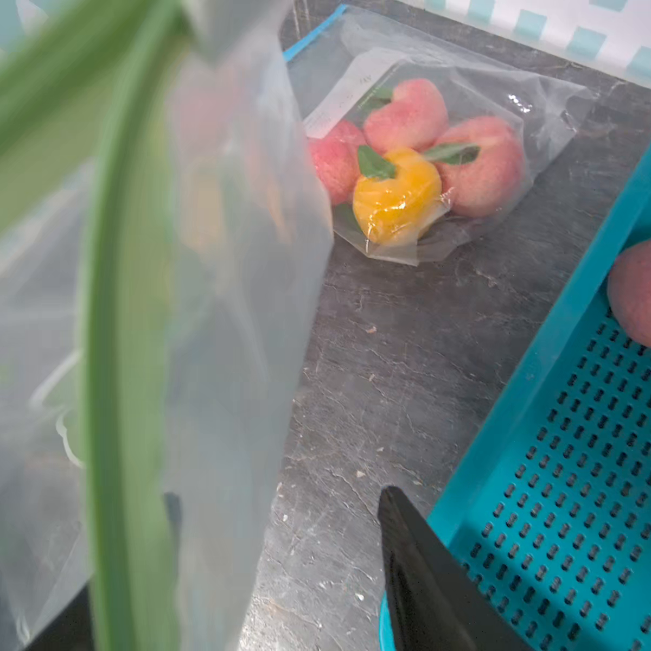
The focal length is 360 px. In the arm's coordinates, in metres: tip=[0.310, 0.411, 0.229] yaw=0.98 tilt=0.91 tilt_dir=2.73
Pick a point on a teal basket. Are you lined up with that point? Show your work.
Teal basket: pixel (616, 538)
Spot straight below the gripper: (339, 503)
Gap right in the image ≈ 0.179 m
Gap up in the image ≈ -0.017 m
Image right, in the arm's axes = (cos(yaw), sin(yaw)) = (cos(0.98), sin(0.98)) = (0.557, 0.830)
Image up, in the arm's axes = (-sin(yaw), cos(yaw)) = (-0.830, 0.557)
Move = gap right * image right + gap up * image up = 0.179 * (0.557, 0.830) + (-0.017) * (-0.830, 0.557) = (0.114, 0.139) m
New position = tip + move = (0.310, 0.411) + (0.114, 0.139) = (0.424, 0.550) m
Length of the move = sqrt(0.114^2 + 0.139^2) = 0.180 m
Lined up (within 0.02 m)? 0.180 >= 0.02, so no
